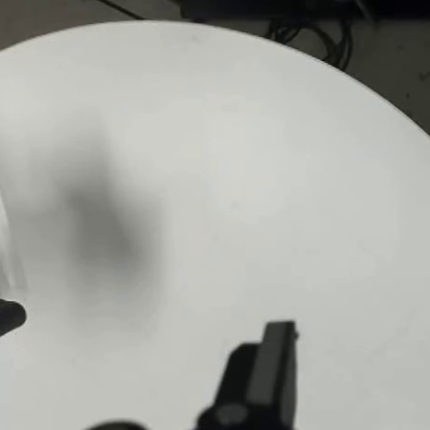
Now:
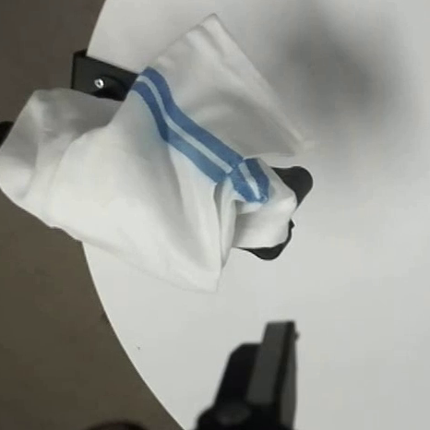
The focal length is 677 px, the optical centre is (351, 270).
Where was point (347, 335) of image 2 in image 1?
out of view
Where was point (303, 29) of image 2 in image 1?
[87, 183]
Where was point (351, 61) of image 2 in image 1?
[120, 224]
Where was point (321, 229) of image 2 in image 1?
[51, 352]
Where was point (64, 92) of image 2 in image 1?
out of view
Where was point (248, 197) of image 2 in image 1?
out of view
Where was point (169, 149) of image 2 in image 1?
out of view
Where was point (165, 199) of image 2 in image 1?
out of view
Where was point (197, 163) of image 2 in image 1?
out of view
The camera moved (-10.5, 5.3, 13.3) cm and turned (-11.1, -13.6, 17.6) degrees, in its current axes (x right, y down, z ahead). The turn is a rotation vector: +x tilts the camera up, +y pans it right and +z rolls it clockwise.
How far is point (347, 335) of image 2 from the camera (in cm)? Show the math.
Same point in image 1: out of view, so can't triangulate
Estimated depth: about 78.5 cm
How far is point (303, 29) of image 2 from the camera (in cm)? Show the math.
Same point in image 1: (87, 183)
Lens distortion: small
Without the rotation = (87, 183) rotated by (11.1, 13.6, -17.6) degrees = (219, 115)
Parallax in y = 115 - 29 = 86 px
Pixels from centre = 115 - 270 = -155 px
Depth = (focal length * move down - pixels from centre * move ahead) / parallax = (677 * 5.3 - (-155) * 13.3) / 86 = (3588.1 - (-2061.5)) / 86 = 5649.6 / 86 = 65.7 cm
